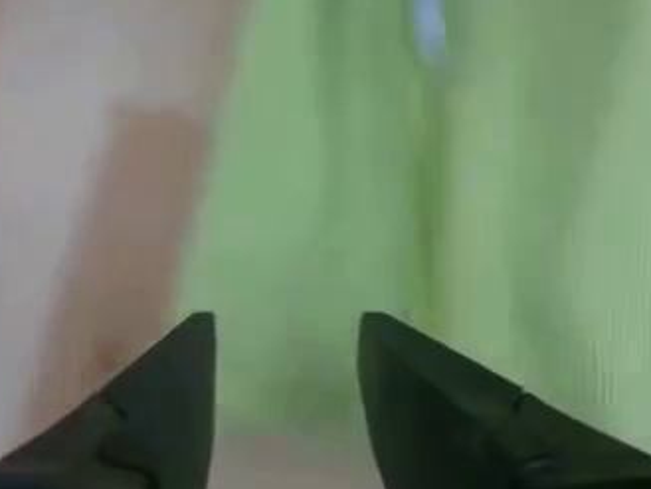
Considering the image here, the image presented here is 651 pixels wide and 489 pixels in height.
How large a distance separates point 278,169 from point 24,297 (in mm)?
63

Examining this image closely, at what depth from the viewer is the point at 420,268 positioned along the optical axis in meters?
0.15

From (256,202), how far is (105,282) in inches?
1.49

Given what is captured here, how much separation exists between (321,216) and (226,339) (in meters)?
0.04

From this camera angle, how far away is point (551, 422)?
73mm

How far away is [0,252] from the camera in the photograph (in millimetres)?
134

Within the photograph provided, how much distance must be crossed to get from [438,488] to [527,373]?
73mm

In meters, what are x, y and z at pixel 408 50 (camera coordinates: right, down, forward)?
(0.019, -0.046, 0.155)

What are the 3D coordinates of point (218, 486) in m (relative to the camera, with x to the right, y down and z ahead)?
(-0.023, 0.051, 0.137)

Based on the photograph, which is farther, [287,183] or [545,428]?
[287,183]

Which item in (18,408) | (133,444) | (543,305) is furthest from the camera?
(543,305)

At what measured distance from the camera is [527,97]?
6.25 inches

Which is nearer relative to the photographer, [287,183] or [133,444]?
[133,444]

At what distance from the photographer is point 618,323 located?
156 millimetres

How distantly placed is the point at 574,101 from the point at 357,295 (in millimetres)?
70

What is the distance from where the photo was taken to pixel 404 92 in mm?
154

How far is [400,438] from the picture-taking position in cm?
9.7

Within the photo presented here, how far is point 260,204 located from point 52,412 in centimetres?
6.4

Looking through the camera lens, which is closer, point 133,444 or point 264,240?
point 133,444

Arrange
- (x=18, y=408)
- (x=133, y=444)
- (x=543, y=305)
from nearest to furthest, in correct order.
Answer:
(x=133, y=444) → (x=18, y=408) → (x=543, y=305)

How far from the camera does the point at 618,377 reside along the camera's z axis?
6.07 inches

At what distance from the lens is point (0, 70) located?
138 mm

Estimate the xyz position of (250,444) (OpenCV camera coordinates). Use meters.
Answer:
(-0.016, 0.043, 0.139)
